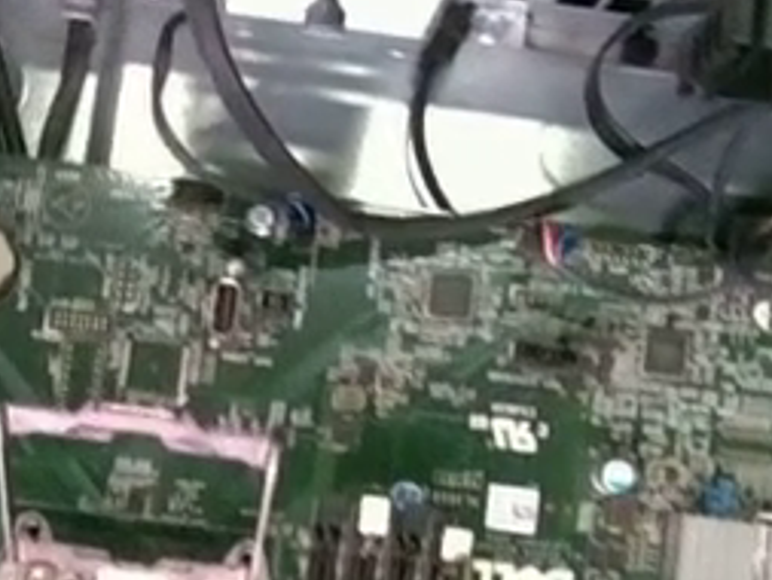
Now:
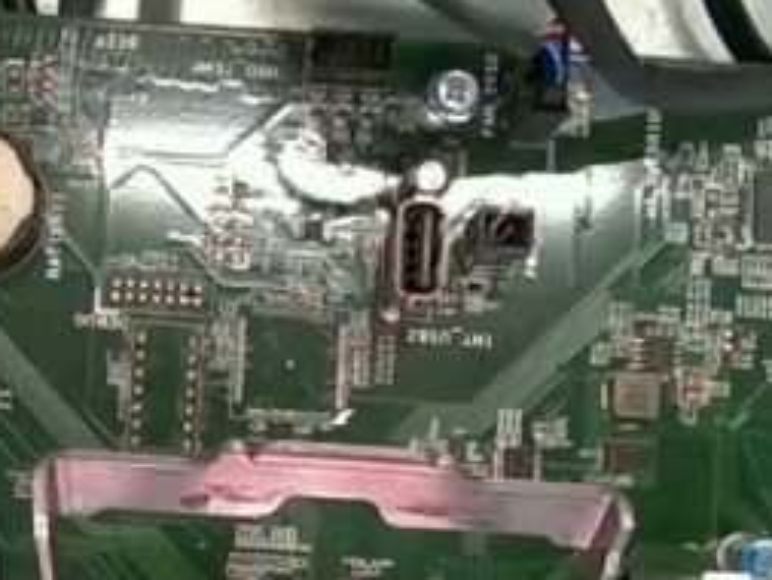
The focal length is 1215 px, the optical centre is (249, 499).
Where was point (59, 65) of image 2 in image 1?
[34, 187]
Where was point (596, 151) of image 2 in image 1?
[340, 257]
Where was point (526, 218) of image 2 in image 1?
[289, 294]
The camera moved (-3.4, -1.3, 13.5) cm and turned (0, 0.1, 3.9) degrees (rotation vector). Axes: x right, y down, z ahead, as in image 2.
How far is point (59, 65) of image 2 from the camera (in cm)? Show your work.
Match in image 1: (34, 187)
Lens distortion: small
Corrected for the turn = (34, 187) rotated by (0, -0.1, -3.9) degrees = (11, 202)
Disparity in y = 202 − 65 = 137 px
Pixels from centre = 202 − 499 = -297 px
Depth = (focal length × move down − pixels from centre × move ahead) ÷ disparity = (1215 × (-1.3) − (-297) × 13.5) ÷ 137 = (-1579.5 − (-4009.5)) ÷ 137 = 2430 ÷ 137 = 17.7 cm
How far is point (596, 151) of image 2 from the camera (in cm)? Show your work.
Match in image 1: (340, 257)
Lens distortion: small
Corrected for the turn = (340, 257) rotated by (0, -0.1, -3.9) degrees = (321, 251)
Disparity in x = 321 − 596 = -275 px
Pixels from centre = 321 − 249 = 72 px
Depth = (focal length × move right − pixels from centre × move ahead) ÷ disparity = (1215 × (-3.4) − 72 × 13.5) ÷ (-275) = (-4131 − 972) ÷ (-275) = -5103 ÷ (-275) = 18.6 cm
